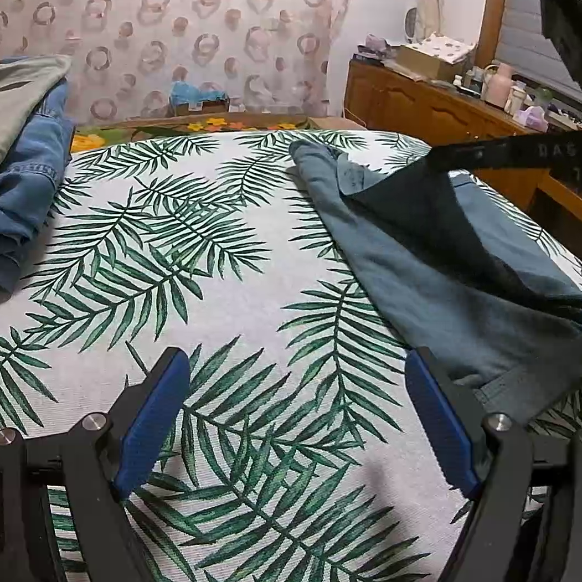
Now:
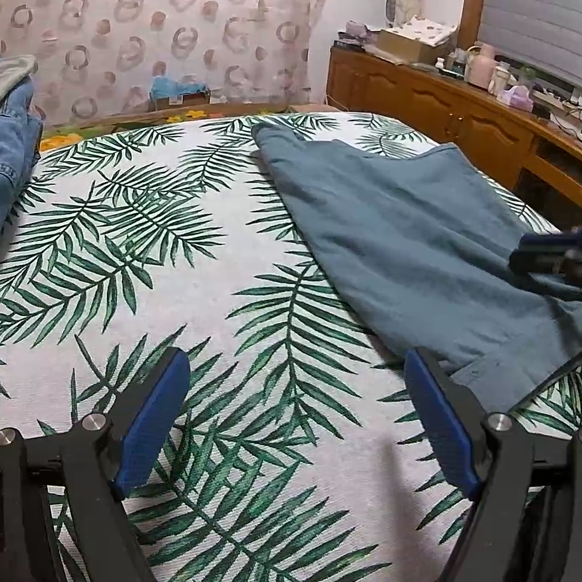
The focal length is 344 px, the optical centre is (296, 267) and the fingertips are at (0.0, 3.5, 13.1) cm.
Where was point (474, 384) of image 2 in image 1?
[500, 395]
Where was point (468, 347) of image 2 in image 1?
[495, 362]
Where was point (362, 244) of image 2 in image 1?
[398, 264]
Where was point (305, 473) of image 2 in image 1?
[355, 473]
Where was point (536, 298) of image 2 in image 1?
[553, 319]
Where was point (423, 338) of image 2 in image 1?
[455, 353]
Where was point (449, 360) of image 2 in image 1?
[480, 374]
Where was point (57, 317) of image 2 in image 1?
[105, 322]
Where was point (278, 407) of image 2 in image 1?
[329, 414]
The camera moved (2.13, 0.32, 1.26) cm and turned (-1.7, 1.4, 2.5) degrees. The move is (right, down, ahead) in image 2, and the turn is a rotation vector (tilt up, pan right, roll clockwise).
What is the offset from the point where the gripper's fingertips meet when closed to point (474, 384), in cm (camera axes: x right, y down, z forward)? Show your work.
In image 1: (500, 395)
Lens distortion: too large to triangulate
Depth ≈ 13.3 cm
Right of the camera ≈ 8.0 cm
Down from the camera ≈ 5.3 cm
Offset = (right, down, depth) - fingertips = (8.0, 5.3, 13.3) - (0.0, 3.5, 13.1) = (8.0, 1.8, 0.2) cm
Between the fingers? no
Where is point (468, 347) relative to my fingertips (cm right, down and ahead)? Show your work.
In image 1: (495, 362)
Lens distortion: too large to triangulate
Depth ≈ 15.3 cm
Right of the camera ≈ 8.6 cm
Down from the camera ≈ 4.0 cm
Offset = (right, down, depth) - fingertips = (8.6, 4.0, 15.3) - (0.0, 3.5, 13.1) = (8.6, 0.5, 2.2) cm
Between the fingers? no
